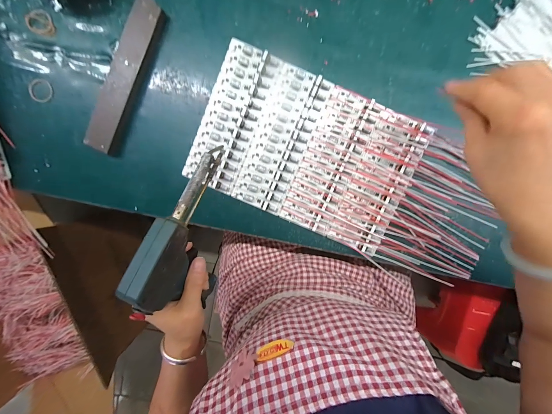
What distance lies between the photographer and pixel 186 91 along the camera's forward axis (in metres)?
0.320

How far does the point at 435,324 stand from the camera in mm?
672

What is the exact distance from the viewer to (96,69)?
0.318m

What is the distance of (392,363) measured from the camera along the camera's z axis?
22.5 cm

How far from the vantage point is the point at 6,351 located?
719 mm

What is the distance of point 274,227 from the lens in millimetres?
342

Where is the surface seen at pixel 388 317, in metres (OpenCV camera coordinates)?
(0.142, 0.139, 0.292)

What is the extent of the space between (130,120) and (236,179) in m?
0.169

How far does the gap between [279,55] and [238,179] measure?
17.5 centimetres

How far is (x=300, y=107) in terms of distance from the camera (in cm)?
31.9

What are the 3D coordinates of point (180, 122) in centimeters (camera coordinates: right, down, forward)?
(-13.3, -11.9, 32.4)

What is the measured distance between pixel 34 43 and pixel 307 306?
0.520 meters

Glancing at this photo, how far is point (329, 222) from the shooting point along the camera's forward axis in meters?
0.335

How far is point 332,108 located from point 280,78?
81mm

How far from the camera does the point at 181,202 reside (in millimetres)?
243

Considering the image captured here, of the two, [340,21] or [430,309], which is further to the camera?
[430,309]

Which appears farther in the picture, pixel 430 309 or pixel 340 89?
pixel 430 309

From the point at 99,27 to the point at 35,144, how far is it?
185mm

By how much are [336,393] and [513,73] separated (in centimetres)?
31.4

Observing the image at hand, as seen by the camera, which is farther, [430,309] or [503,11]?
[430,309]

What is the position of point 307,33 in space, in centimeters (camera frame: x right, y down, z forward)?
(4.2, -23.0, 30.7)
